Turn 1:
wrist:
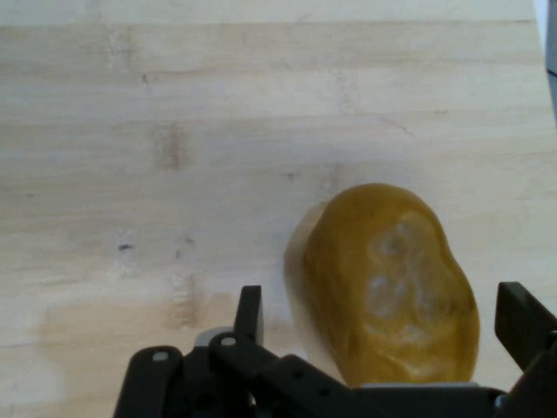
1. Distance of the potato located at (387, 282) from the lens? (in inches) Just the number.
8
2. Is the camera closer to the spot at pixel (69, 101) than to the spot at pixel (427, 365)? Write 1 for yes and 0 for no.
0
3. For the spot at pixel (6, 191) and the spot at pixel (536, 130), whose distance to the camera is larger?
spot at pixel (536, 130)
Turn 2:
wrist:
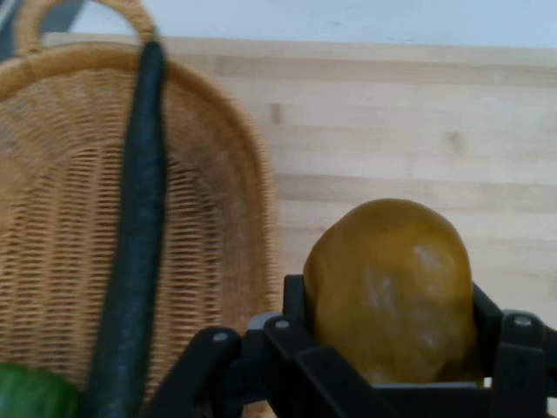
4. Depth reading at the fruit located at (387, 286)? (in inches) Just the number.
6
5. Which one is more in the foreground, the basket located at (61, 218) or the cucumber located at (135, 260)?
cucumber
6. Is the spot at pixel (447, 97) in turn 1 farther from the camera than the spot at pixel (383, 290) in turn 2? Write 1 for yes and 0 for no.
1
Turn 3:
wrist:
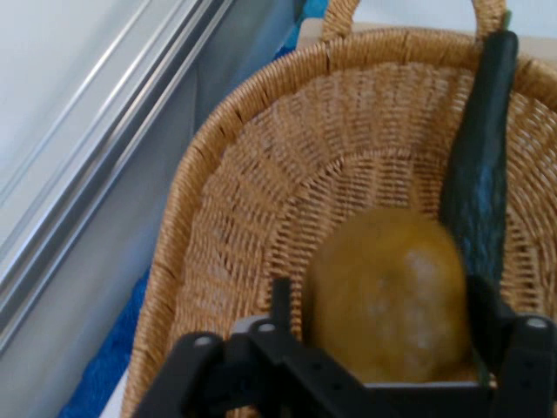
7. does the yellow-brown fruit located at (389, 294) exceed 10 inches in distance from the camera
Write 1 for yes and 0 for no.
0
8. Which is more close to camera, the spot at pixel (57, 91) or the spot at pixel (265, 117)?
spot at pixel (265, 117)
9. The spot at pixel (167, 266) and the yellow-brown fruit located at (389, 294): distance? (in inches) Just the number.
7
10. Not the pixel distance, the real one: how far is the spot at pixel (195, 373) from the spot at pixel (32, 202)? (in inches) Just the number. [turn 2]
14
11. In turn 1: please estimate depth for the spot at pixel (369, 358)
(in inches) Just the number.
8
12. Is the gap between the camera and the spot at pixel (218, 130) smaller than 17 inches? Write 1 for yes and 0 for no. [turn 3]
1
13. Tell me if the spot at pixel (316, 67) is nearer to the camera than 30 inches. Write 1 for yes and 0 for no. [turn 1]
1
